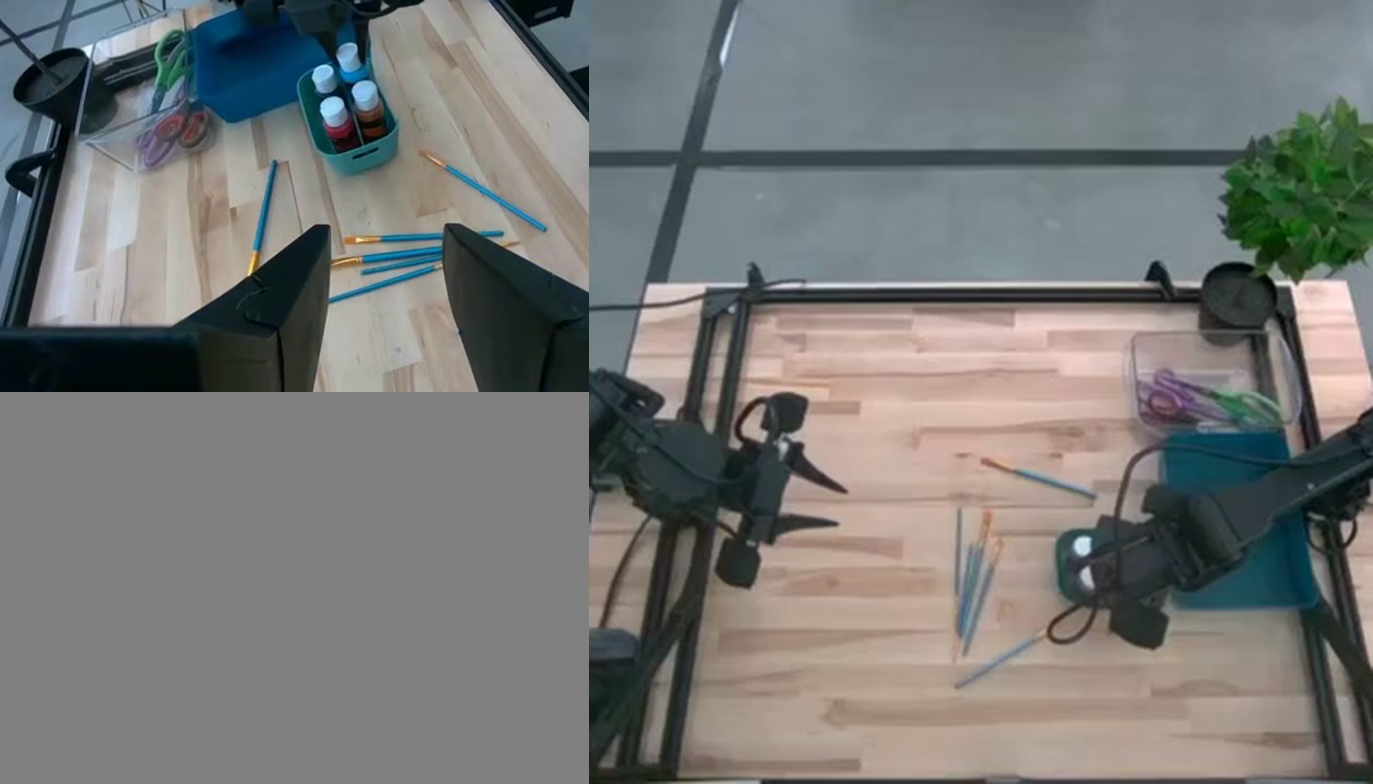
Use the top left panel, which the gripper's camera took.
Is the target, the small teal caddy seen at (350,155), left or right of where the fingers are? Left
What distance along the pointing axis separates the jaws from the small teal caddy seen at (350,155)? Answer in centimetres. About 34.6 cm
